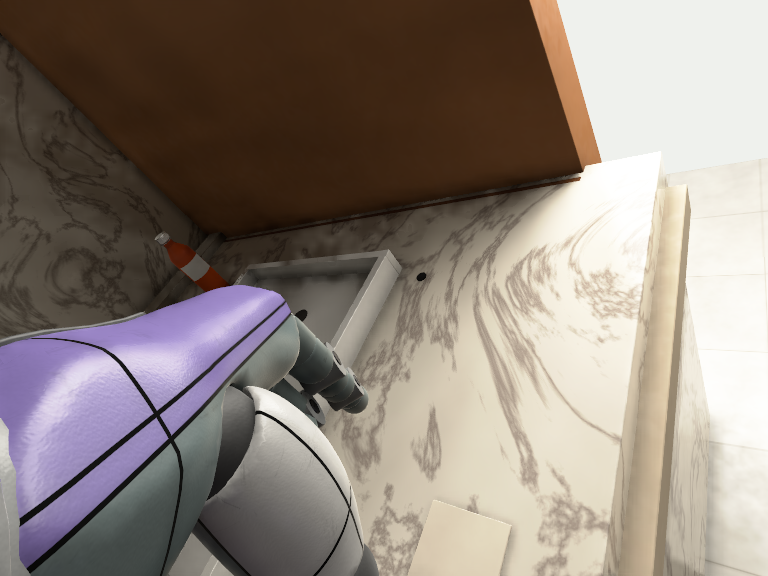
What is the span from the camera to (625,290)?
1.972 feet

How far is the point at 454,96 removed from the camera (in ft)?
2.615

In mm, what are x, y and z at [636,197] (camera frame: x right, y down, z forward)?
(395, -142, 702)

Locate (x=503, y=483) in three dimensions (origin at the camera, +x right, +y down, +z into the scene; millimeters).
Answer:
(137, 224, 515)

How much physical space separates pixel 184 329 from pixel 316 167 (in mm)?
1059

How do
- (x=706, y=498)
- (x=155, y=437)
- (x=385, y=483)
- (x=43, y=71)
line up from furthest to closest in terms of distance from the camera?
(x=43, y=71)
(x=706, y=498)
(x=385, y=483)
(x=155, y=437)

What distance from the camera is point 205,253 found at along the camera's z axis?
4.960 ft

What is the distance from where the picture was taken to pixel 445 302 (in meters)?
0.769

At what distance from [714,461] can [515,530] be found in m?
1.034

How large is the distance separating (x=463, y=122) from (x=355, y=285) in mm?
376

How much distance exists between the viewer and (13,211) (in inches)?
47.39

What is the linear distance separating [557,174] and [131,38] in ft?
3.197

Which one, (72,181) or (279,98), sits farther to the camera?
(72,181)

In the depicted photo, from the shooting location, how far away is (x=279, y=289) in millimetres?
1082

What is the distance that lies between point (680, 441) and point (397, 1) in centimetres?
90.0

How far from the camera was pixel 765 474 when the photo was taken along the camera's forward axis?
111.0cm

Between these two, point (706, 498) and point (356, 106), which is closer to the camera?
point (356, 106)

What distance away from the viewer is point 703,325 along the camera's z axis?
1431mm

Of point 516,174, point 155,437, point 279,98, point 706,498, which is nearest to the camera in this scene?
point 155,437

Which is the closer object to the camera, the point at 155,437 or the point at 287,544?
the point at 155,437

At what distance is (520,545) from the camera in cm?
46.4

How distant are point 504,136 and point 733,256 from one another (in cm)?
122.1

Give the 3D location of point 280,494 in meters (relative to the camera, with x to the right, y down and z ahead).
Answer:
(-0.019, 0.038, 0.083)
